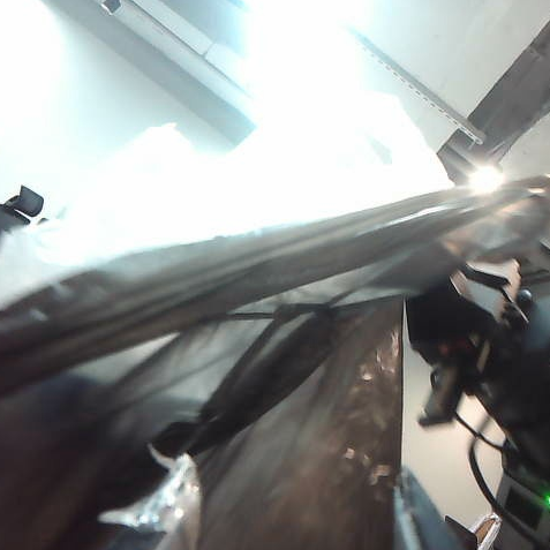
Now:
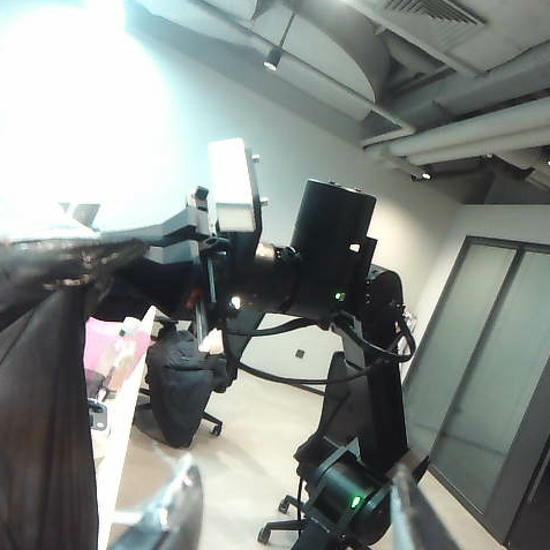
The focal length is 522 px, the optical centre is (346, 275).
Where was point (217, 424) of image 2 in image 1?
out of view
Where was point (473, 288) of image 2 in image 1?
out of view
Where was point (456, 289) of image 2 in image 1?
out of view
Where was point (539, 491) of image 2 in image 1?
out of view
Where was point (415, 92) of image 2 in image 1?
[536, 286]
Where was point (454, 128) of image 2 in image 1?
out of view
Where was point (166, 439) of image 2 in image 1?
out of view
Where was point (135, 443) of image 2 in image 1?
out of view
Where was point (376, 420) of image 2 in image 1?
out of view
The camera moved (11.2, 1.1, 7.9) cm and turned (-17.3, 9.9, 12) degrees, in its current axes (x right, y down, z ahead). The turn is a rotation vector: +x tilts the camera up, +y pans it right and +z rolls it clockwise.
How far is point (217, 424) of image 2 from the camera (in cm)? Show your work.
Same point in image 1: out of view, so can't triangulate
Depth by eye ≈ 340.8 cm
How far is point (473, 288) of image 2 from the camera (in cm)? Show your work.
Same point in image 1: out of view, so can't triangulate
Depth by eye ≈ 498.8 cm
